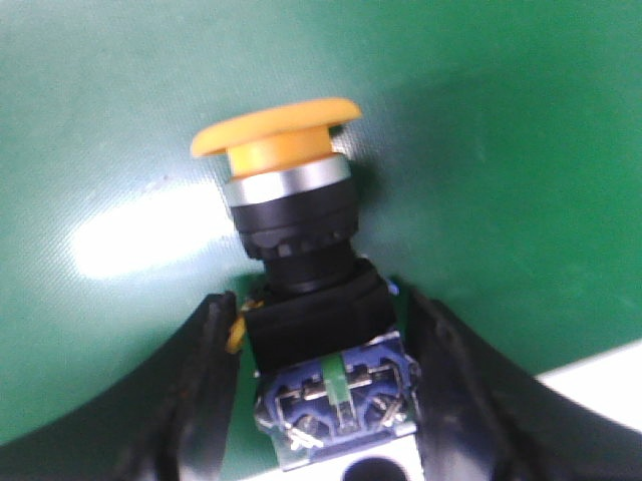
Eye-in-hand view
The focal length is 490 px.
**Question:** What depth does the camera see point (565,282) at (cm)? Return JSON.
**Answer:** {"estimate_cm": 14.3}

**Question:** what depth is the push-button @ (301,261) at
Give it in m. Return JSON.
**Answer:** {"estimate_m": 0.109}

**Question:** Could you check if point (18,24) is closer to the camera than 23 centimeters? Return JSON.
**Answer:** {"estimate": true}

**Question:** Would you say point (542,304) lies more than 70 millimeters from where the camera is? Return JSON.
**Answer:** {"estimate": true}

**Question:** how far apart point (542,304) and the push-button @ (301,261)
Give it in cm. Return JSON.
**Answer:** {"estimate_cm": 7.7}

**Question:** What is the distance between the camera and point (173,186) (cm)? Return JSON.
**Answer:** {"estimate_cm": 13.8}

